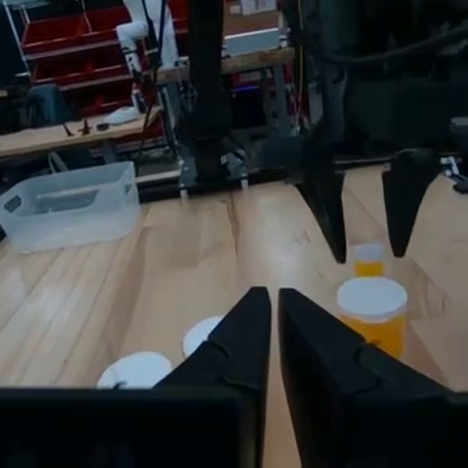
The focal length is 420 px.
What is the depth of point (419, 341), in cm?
33.4
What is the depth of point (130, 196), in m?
0.647
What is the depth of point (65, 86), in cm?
317.9
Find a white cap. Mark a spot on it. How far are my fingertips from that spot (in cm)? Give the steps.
Where the fingertips would meet: at (280, 311), depth ≈ 11.0 cm
White cap: at (372, 298), depth ≈ 28.6 cm
Forward = object depth − fingertip depth = 28.6 − 11.0 = 17.6 cm
Right of the fingertips ≈ 7.9 cm
Down from the fingertips ≈ 2.2 cm
Straight-line distance = √(forward² + right² + down²) = √(17.6² + 7.9² + 2.2²) = 19.4 cm
